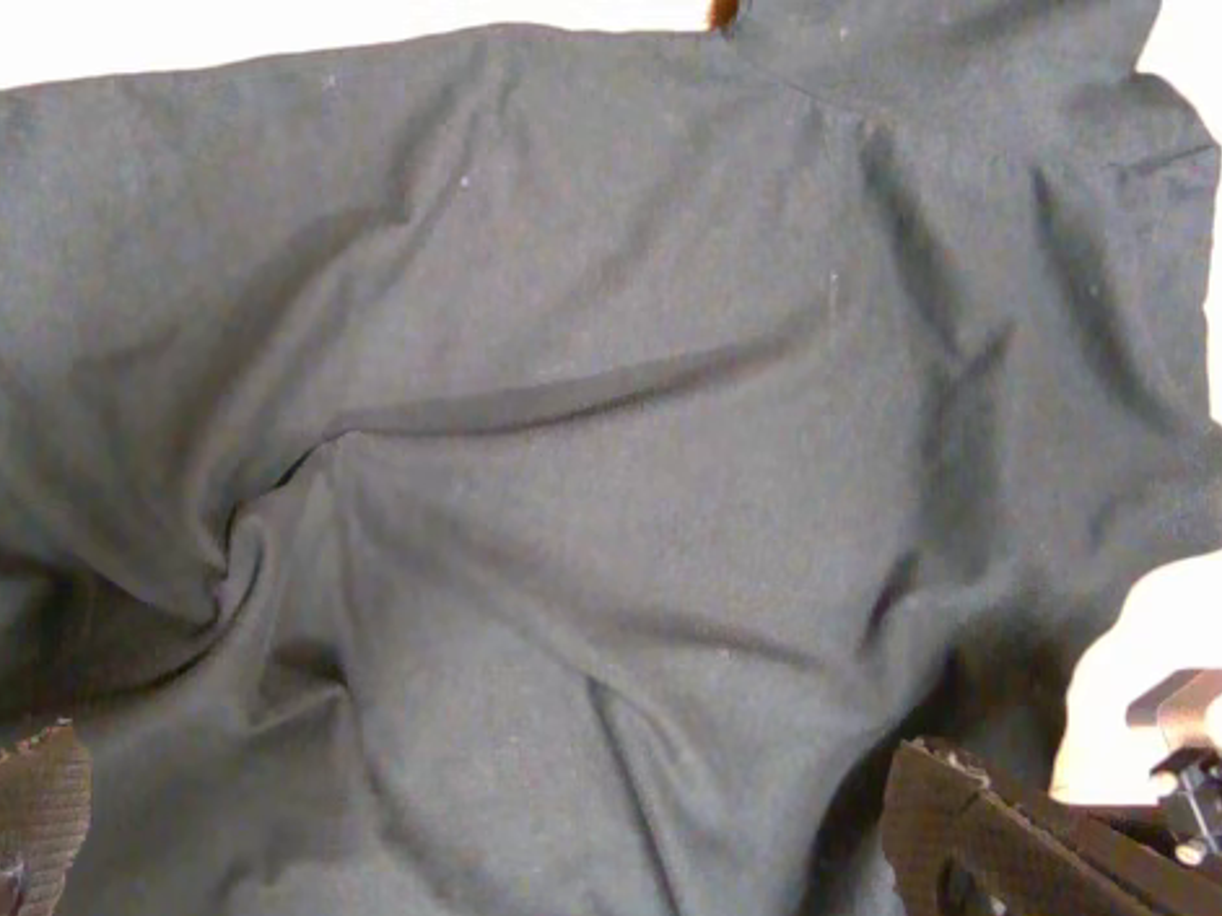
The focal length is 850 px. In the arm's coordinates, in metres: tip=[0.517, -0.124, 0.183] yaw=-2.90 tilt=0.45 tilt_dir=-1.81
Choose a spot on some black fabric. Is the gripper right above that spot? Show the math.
Black fabric: at (507, 424)
Where the gripper would land: (363, 538)
Offset right in the picture: about 0.048 m
Offset up in the picture: about 0.039 m
Picture right, in the arm's axes = (cos(yaw), sin(yaw)) = (cos(-2.90), sin(-2.90)) = (-0.971, -0.239)
Picture up, in the arm's axes = (-sin(yaw), cos(yaw)) = (0.239, -0.971)
Move = offset right * picture right + offset up * picture up = 0.048 * (-0.971, -0.239) + 0.039 * (0.239, -0.971) = (-0.037, -0.049) m
Goal = tip + move = (0.517, -0.124) + (-0.037, -0.049) = (0.480, -0.173) m
Distance to move = sqrt((-0.037)^2 + (-0.049)^2) = 0.061 m
Lined up (within 0.02 m)? 0.061 >= 0.02, so no
